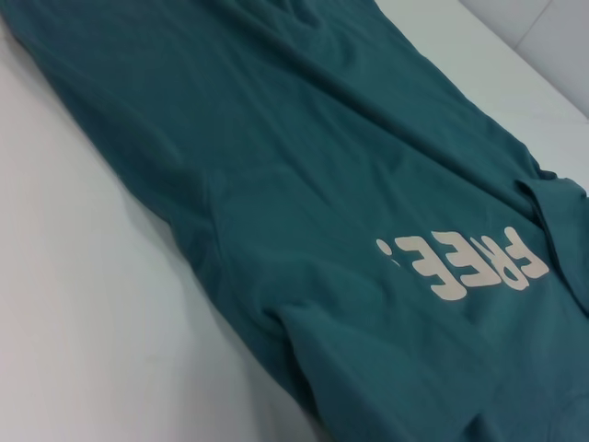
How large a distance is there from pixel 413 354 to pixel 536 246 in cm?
23.5

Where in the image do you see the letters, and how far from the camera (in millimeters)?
[465,261], 397 millimeters

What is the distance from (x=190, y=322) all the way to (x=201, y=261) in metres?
0.034

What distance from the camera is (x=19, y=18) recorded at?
35.7 centimetres

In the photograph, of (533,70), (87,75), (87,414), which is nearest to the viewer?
(87,414)

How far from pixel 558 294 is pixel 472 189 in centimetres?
10.5

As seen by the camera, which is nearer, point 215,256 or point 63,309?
point 63,309

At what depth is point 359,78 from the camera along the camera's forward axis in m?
0.543

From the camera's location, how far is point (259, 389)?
24.5 cm

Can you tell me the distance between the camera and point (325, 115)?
1.494 feet

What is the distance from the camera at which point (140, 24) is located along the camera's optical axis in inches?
16.72

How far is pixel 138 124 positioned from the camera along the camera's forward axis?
1.039 ft

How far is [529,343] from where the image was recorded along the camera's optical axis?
359 mm

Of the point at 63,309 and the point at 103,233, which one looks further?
the point at 103,233

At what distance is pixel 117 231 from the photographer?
272 mm

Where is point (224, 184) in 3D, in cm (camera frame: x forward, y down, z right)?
(31.0, -2.2, -3.6)

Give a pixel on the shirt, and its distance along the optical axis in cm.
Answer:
[323,184], 38.0 cm

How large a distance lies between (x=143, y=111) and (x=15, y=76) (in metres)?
0.072

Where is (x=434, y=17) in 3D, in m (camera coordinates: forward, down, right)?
(0.877, -0.323, 0.227)
